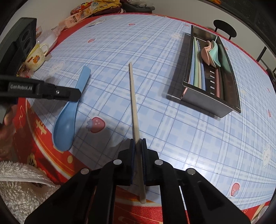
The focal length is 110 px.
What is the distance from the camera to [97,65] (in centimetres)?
19.6

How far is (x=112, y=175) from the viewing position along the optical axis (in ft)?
0.213

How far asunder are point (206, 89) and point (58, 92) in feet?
0.745

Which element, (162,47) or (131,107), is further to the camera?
(162,47)

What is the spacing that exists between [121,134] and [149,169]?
0.234 feet

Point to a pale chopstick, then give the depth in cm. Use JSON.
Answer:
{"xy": [134, 96], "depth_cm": 15.7}

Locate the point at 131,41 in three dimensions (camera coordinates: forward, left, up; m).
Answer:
(0.226, 0.015, 0.189)

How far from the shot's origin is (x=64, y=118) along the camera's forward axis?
129 millimetres

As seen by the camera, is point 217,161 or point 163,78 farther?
point 163,78

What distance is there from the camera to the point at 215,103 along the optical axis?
0.367 feet

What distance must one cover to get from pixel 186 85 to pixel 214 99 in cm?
4.1

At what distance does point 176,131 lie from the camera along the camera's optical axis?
0.133 m

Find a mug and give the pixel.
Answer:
(35, 58)

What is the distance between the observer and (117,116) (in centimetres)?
14.7

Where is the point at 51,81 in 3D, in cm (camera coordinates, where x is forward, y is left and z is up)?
(19.9, 22.5, 8.6)

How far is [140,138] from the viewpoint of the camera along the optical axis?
0.134m

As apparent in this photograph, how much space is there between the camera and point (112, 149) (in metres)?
0.130

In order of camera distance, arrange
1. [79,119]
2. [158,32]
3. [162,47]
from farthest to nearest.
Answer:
[158,32] > [162,47] > [79,119]

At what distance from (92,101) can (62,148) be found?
8.8 cm
